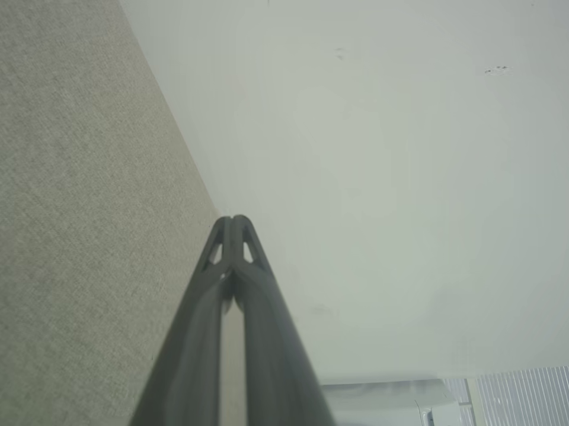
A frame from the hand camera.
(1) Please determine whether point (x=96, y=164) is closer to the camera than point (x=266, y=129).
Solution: Yes
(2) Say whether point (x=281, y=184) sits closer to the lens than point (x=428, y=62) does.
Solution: No
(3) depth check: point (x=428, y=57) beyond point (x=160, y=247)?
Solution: Yes
